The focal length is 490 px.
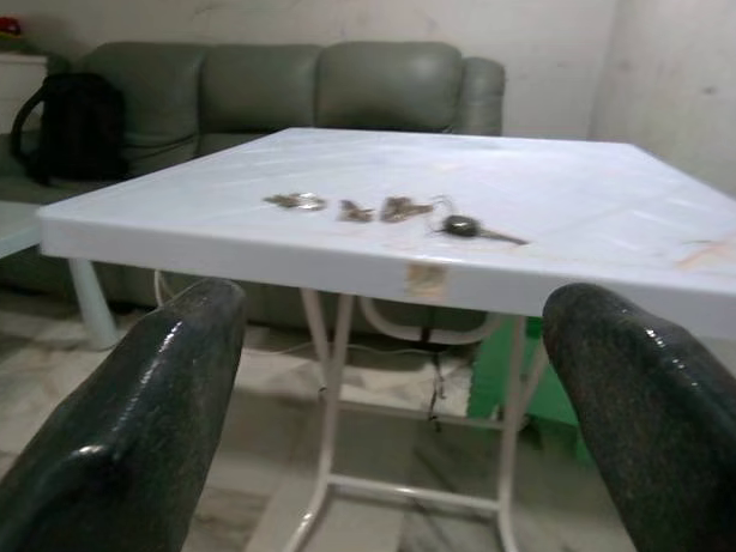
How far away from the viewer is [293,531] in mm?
953

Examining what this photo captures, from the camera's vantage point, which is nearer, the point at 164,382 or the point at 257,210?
the point at 164,382

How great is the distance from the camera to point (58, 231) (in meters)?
0.460

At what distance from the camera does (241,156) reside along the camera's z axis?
780 millimetres

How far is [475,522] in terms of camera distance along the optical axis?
0.981 meters

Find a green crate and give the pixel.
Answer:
(490, 376)

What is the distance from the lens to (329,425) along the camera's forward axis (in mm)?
900

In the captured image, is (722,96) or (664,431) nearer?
(664,431)

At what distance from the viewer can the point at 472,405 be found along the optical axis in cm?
119.1

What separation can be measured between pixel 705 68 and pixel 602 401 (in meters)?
1.234

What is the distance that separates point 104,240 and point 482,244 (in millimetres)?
347

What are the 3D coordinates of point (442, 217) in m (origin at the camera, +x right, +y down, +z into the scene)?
(0.076, -0.060, 0.494)

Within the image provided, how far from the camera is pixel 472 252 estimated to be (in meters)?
0.409

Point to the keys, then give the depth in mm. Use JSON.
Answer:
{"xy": [390, 213], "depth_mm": 498}

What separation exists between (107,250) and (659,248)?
0.503m

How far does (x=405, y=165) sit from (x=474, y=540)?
2.379 feet

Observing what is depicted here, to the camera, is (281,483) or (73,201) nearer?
(73,201)

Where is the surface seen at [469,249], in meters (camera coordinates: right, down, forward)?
(0.087, -0.023, 0.415)

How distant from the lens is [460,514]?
99.9 centimetres
